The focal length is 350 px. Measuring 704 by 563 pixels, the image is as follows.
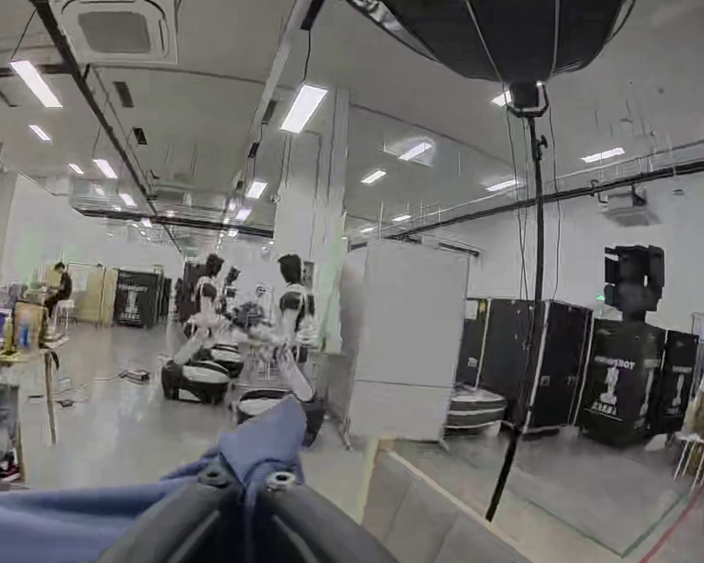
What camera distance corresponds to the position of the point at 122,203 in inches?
246.50

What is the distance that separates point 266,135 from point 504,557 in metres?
6.839

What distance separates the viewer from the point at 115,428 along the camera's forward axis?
2.118 m

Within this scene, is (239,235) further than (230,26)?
Yes

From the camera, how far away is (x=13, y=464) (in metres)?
0.971

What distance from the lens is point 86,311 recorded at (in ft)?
17.427

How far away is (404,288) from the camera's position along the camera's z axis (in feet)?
9.811

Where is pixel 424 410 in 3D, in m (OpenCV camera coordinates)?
(0.688, 1.130, 3.026)

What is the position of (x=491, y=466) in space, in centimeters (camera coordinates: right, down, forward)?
(125.4, 147.7, 260.2)

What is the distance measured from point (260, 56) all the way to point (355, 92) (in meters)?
1.837

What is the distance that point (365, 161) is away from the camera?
654.1 cm

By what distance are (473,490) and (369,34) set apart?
5177mm

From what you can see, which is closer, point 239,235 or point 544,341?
point 544,341

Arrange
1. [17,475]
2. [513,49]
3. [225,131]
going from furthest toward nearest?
[225,131] → [17,475] → [513,49]

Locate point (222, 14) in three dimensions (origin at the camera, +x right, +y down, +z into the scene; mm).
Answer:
(-1371, -3443, 3459)

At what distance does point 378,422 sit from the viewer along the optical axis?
2935mm

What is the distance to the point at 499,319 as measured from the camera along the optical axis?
157.06 inches

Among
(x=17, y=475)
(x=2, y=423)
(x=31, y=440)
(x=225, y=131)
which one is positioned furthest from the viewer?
(x=225, y=131)

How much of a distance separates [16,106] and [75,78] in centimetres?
297.6

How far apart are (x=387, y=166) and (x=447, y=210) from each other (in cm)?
181.2

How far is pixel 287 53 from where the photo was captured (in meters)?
3.748

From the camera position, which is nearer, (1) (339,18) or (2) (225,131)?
(1) (339,18)

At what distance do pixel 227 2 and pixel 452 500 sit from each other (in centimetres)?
488.9
